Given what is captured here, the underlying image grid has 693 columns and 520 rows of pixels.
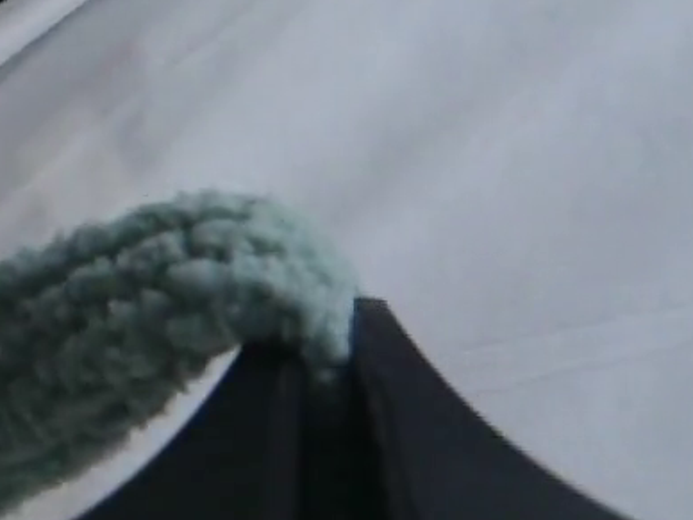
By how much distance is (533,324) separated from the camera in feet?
2.103

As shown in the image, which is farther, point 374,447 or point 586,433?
point 586,433

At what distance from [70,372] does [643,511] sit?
0.559m

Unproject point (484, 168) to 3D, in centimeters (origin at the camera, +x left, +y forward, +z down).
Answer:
(-10.4, 67.0, -6.9)

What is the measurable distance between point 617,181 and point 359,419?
1.921ft

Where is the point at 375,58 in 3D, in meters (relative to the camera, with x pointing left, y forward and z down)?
(-0.025, 0.710, -0.165)

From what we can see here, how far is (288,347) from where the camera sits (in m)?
0.102

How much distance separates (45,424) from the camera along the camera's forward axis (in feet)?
0.372

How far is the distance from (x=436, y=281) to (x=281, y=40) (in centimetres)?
24.7

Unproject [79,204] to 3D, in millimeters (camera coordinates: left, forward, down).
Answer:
(233, 755, -48)

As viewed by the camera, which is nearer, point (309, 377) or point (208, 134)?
point (309, 377)

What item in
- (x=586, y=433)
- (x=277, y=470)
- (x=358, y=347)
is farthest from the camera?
(x=586, y=433)

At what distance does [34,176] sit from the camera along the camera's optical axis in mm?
772

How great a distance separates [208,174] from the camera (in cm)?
73.4

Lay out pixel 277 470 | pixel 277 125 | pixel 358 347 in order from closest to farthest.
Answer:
1. pixel 277 470
2. pixel 358 347
3. pixel 277 125

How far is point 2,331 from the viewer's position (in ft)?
0.370

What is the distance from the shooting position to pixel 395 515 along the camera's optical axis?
69 mm

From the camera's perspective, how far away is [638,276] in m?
0.628

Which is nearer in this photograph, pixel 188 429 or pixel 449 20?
pixel 188 429

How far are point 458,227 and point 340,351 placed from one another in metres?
0.571

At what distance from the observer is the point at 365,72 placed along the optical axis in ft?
2.330

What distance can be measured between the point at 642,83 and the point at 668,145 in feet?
0.169

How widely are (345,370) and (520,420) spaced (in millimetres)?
552
